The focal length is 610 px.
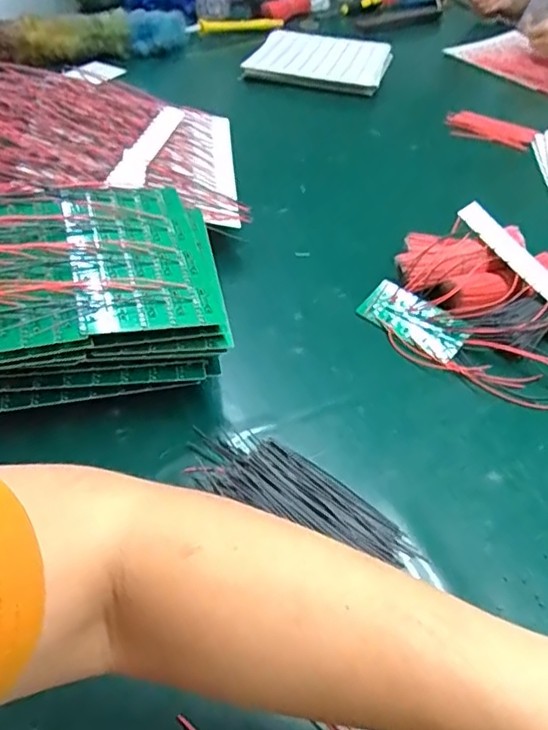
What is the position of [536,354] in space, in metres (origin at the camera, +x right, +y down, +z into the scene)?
(0.230, -0.009, 0.531)

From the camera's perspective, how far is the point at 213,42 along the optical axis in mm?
1184

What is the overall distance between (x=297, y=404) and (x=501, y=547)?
182 mm

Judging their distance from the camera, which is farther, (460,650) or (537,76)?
(537,76)

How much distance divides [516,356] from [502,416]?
0.226ft

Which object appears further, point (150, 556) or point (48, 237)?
point (48, 237)

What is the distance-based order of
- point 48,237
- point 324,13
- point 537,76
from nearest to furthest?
point 48,237, point 537,76, point 324,13

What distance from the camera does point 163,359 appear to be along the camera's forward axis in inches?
17.40

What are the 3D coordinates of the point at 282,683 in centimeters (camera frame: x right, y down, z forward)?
(0.3, 11.8, 22.6)

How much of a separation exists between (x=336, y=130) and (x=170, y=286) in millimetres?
552

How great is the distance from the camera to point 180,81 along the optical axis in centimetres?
119.3

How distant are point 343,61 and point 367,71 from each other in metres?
0.050

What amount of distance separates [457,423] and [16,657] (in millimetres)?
378

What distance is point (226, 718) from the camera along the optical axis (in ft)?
1.058

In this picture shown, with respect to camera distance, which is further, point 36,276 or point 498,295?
point 498,295

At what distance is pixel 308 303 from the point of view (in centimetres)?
58.8

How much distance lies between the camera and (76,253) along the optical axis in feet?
1.522

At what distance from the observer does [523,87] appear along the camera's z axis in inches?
40.31

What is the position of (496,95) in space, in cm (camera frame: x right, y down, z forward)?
(37.5, -45.5, 101.8)

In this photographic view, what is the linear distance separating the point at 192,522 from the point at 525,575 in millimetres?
268

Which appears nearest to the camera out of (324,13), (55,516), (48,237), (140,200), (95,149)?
(55,516)

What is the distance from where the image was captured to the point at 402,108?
945 mm

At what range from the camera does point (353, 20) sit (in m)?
1.264
